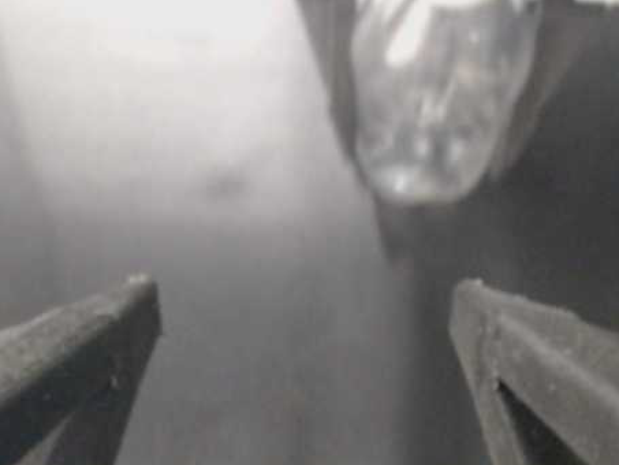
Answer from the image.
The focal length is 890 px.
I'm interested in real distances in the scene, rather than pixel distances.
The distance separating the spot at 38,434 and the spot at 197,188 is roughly 34.9 centimetres.
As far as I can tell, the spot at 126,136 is 46.4 centimetres from the camera.
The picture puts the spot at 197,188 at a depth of 45.0 centimetres.
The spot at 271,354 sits 42.2 centimetres from the camera.
